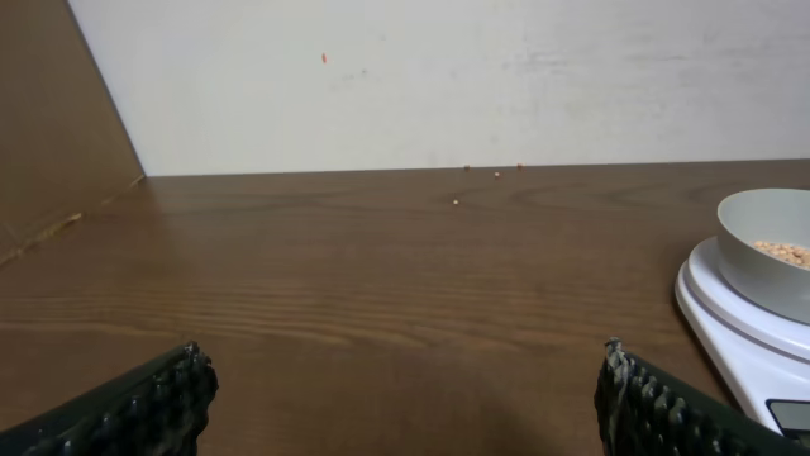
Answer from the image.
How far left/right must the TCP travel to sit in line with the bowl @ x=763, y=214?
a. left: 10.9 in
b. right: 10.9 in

b. right: 10.9 in

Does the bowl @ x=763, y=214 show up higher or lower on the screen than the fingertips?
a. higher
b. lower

a. higher

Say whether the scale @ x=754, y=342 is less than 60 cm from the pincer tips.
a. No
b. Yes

b. Yes

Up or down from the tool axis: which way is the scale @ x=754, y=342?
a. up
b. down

b. down

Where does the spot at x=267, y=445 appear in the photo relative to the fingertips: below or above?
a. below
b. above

a. below

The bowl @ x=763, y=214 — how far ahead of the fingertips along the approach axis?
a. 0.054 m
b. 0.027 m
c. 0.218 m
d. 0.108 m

c. 0.218 m

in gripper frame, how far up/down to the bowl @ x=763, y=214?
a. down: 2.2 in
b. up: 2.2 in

a. down: 2.2 in

